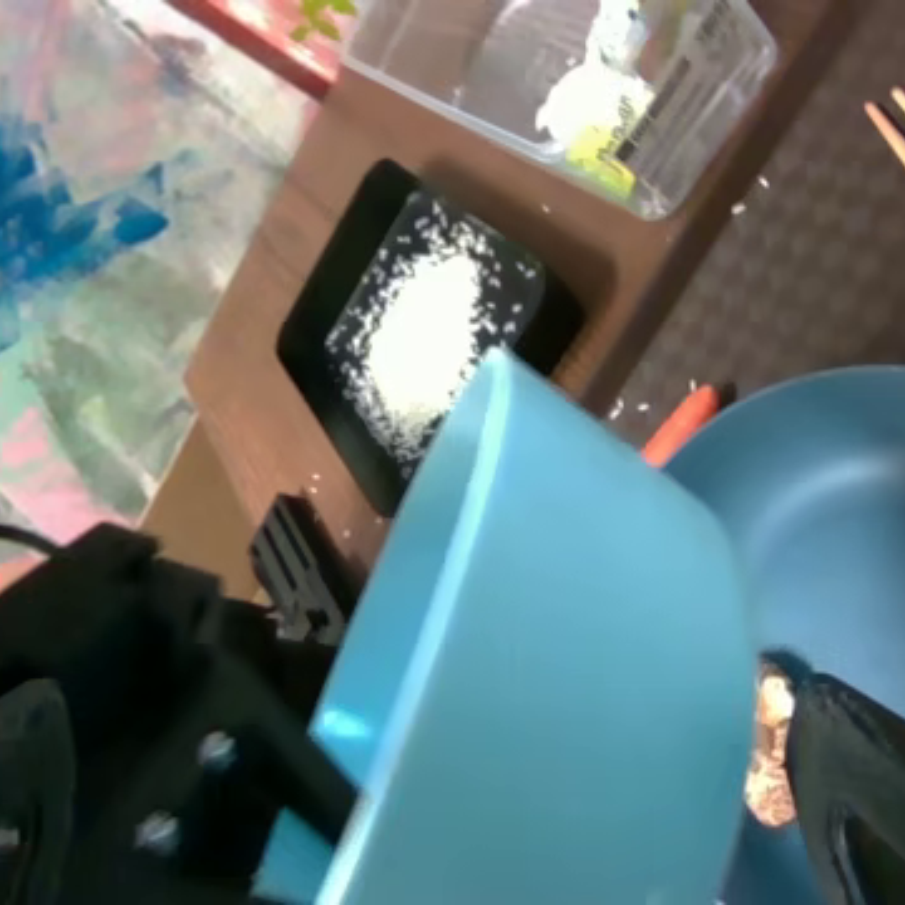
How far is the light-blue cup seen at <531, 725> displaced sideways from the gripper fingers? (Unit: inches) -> 0.4 inches to the right
